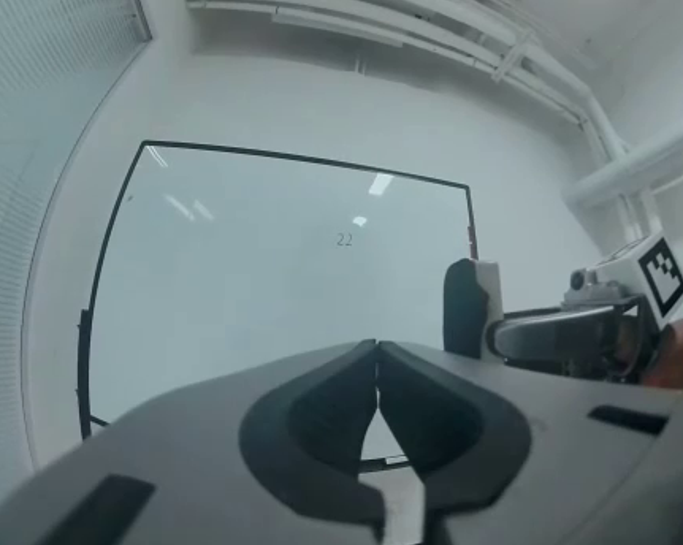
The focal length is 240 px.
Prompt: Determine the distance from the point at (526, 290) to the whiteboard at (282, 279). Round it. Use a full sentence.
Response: Between the point at (526, 290) and the whiteboard at (282, 279), the distance is 127 centimetres.

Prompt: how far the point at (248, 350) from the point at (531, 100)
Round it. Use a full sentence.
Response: The distance separating the point at (248, 350) and the point at (531, 100) is roughly 289 centimetres.

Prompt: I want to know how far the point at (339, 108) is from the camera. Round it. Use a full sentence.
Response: From the viewpoint of this photo, the point at (339, 108) is 114 centimetres away.

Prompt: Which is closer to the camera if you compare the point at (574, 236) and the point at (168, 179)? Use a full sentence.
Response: The nearer to the camera, of the point at (574, 236) and the point at (168, 179), is the point at (168, 179).

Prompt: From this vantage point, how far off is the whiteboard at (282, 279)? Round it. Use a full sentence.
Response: The photo places the whiteboard at (282, 279) at a depth of 69 centimetres.

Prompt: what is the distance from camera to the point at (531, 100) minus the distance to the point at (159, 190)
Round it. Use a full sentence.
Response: The range offset of the point at (531, 100) beyond the point at (159, 190) is 80 centimetres.

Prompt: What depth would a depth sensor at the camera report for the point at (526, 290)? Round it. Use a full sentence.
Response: The camera sees the point at (526, 290) at a depth of 112 centimetres.

